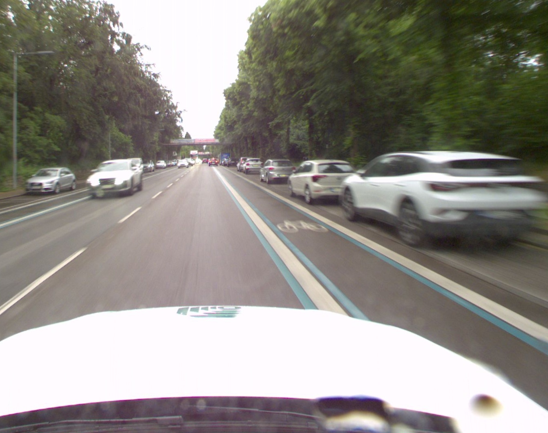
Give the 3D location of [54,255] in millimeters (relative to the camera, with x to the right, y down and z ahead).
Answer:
(-3579, 663, 6037)

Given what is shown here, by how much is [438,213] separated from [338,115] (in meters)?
25.0

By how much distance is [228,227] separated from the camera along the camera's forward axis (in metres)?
8.77

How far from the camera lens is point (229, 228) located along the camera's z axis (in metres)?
8.55

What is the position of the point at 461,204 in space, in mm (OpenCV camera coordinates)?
(2748, -231, 6619)

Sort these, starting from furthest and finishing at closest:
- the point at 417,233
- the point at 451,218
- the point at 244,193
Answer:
the point at 244,193 → the point at 417,233 → the point at 451,218

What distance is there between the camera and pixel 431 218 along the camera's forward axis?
6.82 meters

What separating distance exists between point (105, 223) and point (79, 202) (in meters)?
6.42

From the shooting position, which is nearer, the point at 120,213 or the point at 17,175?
the point at 120,213

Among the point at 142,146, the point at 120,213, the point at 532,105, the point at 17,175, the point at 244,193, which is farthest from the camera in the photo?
the point at 142,146

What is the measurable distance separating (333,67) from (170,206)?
1014cm

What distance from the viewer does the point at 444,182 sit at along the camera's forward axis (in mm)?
6670

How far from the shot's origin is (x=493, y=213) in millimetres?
6595

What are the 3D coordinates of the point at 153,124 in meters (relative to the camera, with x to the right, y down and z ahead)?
(-19.18, -14.16, 58.94)

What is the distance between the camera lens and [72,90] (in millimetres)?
27934

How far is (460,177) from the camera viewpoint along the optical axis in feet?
21.7

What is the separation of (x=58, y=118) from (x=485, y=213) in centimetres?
2903

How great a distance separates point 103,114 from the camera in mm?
31880

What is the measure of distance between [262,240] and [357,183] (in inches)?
121

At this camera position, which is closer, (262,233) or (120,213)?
(262,233)

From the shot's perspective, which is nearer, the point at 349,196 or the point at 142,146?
the point at 349,196

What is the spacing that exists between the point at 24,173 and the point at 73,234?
19.9 m

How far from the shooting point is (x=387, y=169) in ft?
26.9
